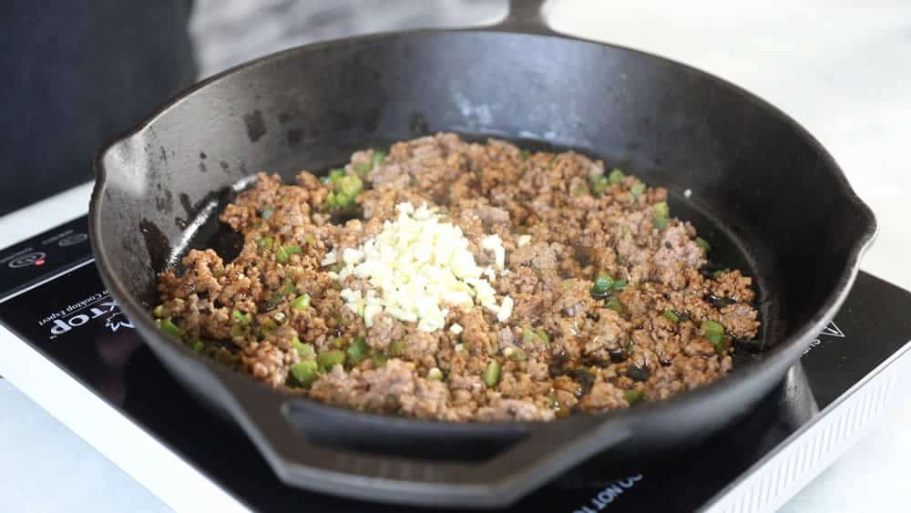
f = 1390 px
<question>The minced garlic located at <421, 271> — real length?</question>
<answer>~7.5 centimeters</answer>
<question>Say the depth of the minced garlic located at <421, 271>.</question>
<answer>~57.9 centimeters</answer>
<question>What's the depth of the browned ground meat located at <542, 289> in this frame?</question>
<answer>~58.1 centimeters</answer>
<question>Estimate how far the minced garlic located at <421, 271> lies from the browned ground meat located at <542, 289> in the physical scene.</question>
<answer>~5.1 centimeters</answer>
